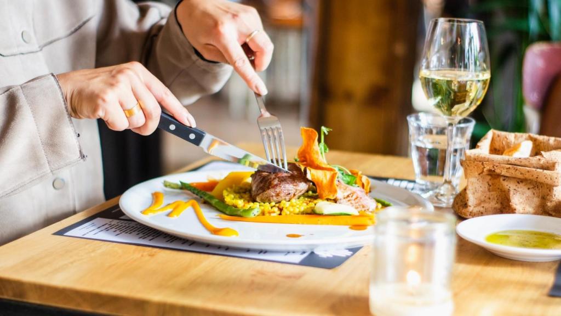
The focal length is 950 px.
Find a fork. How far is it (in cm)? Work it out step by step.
Pixel: (269, 126)
Endpoints: (245, 43), (284, 168)
Span in pixels = √((284 − 245)² + (168 − 43)²) = 131 px
True span ≈ 13.7 cm
Depth = focal length × true span / span in pixels = 950 × 13.7 / 131 = 99.4 cm
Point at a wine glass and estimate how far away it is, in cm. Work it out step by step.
Pixel: (454, 82)
Endpoints: (444, 207), (459, 20)
Span in pixels = √((459 − 444)² + (207 − 20)²) = 188 px
True span ≈ 19.3 cm
Depth = focal length × true span / span in pixels = 950 × 19.3 / 188 = 97.5 cm
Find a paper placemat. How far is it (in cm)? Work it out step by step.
Pixel: (154, 237)
Endpoints: (58, 231), (358, 248)
Span in pixels = √((358 − 58)² + (248 − 231)²) = 300 px
True span ≈ 28.0 cm
Depth = focal length × true span / span in pixels = 950 × 28.0 / 300 = 88.7 cm
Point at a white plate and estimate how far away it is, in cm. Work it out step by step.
Pixel: (251, 229)
Endpoints: (119, 204), (433, 209)
Span in pixels = √((433 − 119)² + (209 − 204)²) = 314 px
True span ≈ 29.4 cm
Depth = focal length × true span / span in pixels = 950 × 29.4 / 314 = 88.9 cm
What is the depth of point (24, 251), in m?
0.845
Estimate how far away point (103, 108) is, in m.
0.896
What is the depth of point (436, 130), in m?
1.053
